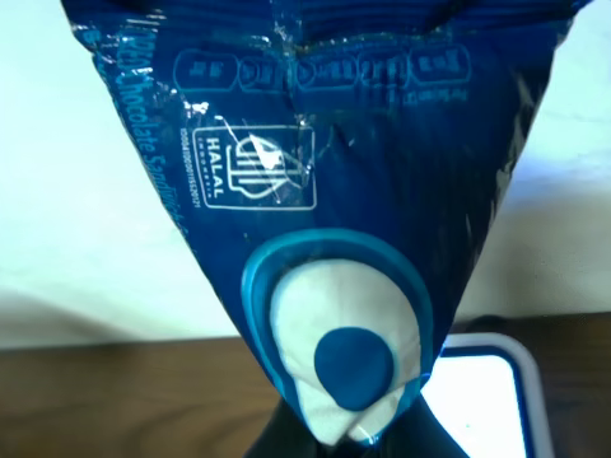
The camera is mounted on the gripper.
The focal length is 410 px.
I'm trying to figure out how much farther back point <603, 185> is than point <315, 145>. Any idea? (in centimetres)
14.8 cm

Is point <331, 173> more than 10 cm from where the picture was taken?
no

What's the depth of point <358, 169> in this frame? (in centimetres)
6.3 cm

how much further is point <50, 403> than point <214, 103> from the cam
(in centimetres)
41.3 cm

